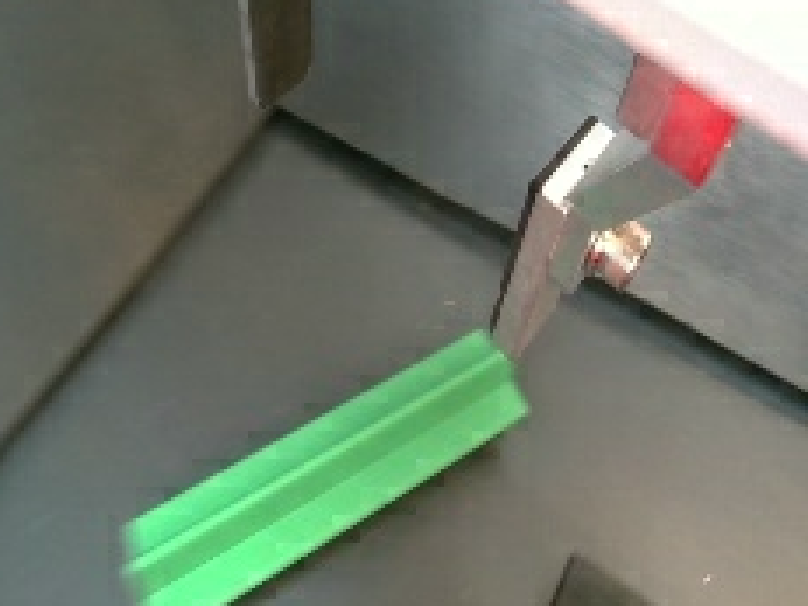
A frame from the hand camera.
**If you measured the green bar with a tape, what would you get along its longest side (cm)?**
15.3

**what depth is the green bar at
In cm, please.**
18.8

